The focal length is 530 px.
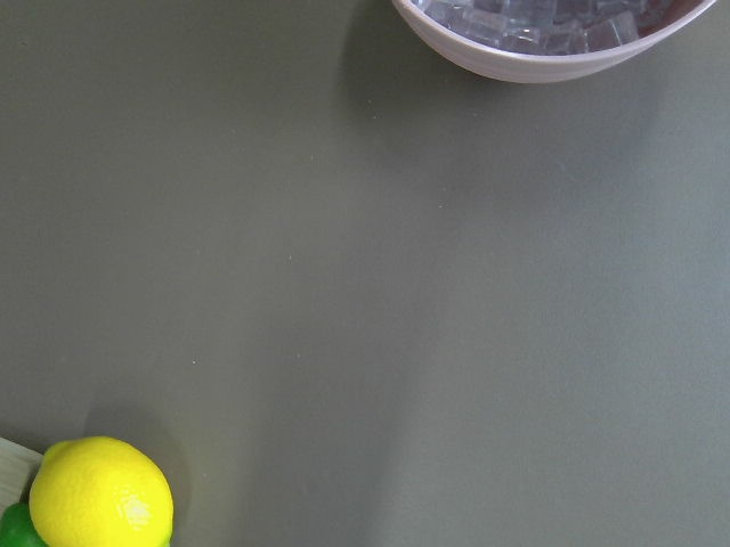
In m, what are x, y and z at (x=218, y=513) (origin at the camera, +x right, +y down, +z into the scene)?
(-0.097, 0.159, 0.347)

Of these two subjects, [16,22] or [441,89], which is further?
[16,22]

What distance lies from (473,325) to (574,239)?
83 millimetres

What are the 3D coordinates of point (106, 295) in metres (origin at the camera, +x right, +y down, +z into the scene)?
(-0.180, 0.017, 0.366)

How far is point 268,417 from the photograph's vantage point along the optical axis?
34.8 centimetres

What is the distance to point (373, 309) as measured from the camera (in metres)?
0.344

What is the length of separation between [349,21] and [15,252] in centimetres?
28.7

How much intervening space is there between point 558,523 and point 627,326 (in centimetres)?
12.9

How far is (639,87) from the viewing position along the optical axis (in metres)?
0.335

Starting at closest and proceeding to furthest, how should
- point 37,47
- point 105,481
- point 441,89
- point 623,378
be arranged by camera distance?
1. point 105,481
2. point 623,378
3. point 441,89
4. point 37,47

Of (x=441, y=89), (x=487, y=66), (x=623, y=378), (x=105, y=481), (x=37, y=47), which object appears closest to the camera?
(x=487, y=66)

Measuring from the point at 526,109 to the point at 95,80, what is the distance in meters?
0.302

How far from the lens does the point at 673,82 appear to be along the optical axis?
333 mm

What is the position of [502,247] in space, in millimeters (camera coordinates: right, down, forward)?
(87, -15, 338)

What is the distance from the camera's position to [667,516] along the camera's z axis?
316mm

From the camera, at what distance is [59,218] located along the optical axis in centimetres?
37.3

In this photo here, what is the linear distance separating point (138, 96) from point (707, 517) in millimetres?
459

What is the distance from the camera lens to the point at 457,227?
1.121ft

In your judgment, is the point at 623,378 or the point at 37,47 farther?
the point at 37,47

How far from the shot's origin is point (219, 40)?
14.50 inches

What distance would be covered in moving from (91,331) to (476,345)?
0.859 feet

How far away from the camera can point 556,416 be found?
12.89 inches
